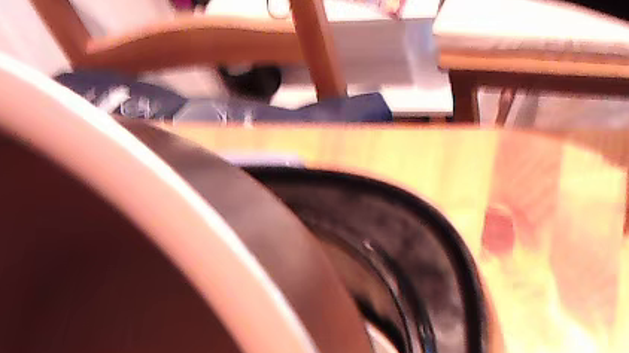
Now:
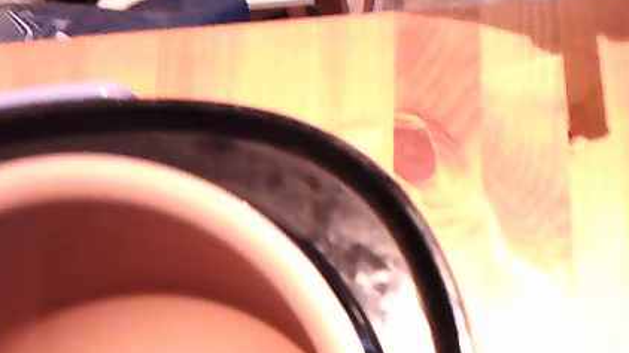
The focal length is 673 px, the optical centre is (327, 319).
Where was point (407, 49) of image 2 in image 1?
[504, 156]
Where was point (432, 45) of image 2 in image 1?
[525, 154]
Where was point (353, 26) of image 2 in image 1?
[467, 135]
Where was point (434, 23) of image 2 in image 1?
[529, 138]
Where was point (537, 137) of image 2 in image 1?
[598, 230]
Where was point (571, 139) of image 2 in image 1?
[625, 234]
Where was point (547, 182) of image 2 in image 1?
[601, 264]
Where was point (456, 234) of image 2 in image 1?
[522, 295]
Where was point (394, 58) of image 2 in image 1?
[493, 161]
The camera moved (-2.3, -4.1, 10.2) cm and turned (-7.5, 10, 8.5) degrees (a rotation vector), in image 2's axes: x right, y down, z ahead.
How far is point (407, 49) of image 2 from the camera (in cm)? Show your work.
Same point in image 1: (504, 156)
Lens distortion: small
With the camera's turn undone = (504, 156) rotated by (7.5, -10, -8.5) degrees = (355, 49)
Shift in x = 355 - 407 = -52 px
Pixels from centre = 355 - 327 = 28 px
Depth = (focal length * move right - pixels from centre * move ahead) / shift = (673 * (-2.3) - 28 * 10.2) / (-52) = (-1547.9 - 285.6) / (-52) = -1833.5 / (-52) = 35.3 cm
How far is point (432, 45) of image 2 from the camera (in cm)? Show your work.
Same point in image 1: (525, 154)
Lens distortion: small
With the camera's turn undone = (525, 154) rotated by (7.5, -10, -8.5) degrees = (375, 45)
Shift in x = 375 - 432 = -57 px
Pixels from centre = 375 - 327 = 48 px
Depth = (focal length * move right - pixels from centre * move ahead) / shift = (673 * (-2.3) - 48 * 10.2) / (-57) = (-1547.9 - 489.6) / (-57) = -2037.5 / (-57) = 35.7 cm
